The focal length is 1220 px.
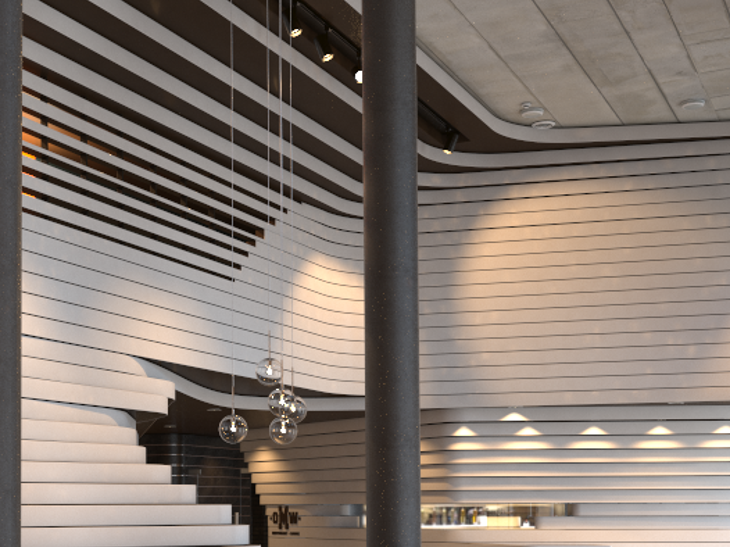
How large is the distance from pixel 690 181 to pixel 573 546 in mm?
4798

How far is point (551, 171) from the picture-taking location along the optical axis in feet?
54.0

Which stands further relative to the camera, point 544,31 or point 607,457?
point 607,457

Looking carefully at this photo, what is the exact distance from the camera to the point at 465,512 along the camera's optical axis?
17136 millimetres

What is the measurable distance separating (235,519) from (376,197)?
13.0m

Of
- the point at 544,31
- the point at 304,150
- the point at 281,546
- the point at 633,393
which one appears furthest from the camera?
the point at 281,546

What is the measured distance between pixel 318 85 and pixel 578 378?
5442 millimetres

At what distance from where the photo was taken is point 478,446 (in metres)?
16.6

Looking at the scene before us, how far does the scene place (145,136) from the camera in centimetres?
1234

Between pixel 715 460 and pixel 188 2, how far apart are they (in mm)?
9759

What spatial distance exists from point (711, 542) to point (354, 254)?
251 inches

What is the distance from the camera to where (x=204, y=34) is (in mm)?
11632

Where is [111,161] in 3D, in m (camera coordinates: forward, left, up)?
(11.73, 2.41, 1.07)

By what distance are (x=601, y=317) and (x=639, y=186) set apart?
170 cm

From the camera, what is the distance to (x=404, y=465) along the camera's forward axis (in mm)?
8286

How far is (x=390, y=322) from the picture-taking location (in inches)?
333

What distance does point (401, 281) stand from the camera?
8519 millimetres

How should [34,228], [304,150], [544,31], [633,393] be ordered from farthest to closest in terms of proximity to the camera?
[633,393], [304,150], [544,31], [34,228]

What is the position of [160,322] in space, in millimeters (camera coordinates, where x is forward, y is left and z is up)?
(12166, 2037, -476)

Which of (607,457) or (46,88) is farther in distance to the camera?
(607,457)

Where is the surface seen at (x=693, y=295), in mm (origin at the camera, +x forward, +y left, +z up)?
(16022, -4059, -312)

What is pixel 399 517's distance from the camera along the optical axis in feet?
26.9

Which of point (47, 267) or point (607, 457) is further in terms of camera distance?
point (607, 457)
